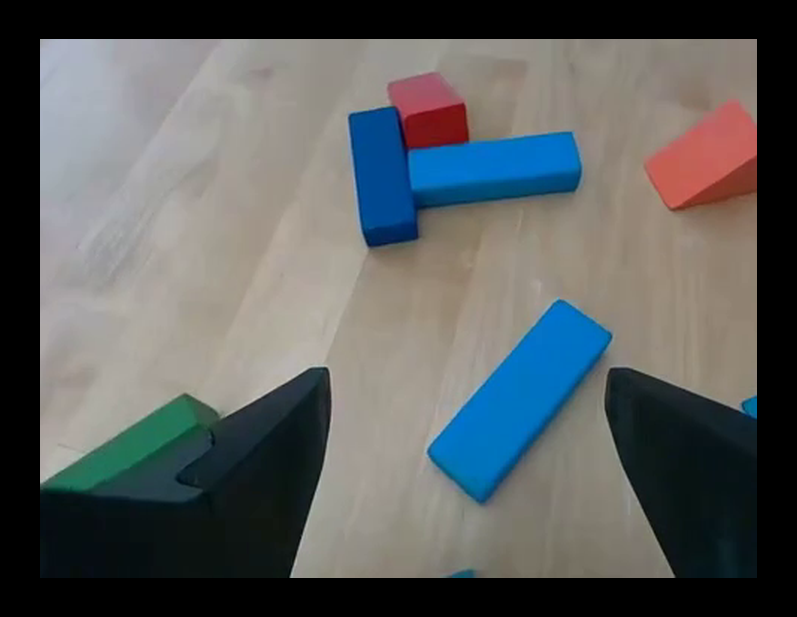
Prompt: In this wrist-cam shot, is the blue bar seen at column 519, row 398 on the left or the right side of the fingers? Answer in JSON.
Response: {"answer": "right"}

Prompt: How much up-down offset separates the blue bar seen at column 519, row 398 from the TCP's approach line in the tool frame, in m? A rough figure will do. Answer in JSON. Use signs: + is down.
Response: {"down_m": 0.03}

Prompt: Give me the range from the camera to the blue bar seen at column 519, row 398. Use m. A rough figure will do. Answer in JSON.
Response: {"answer_m": 0.17}

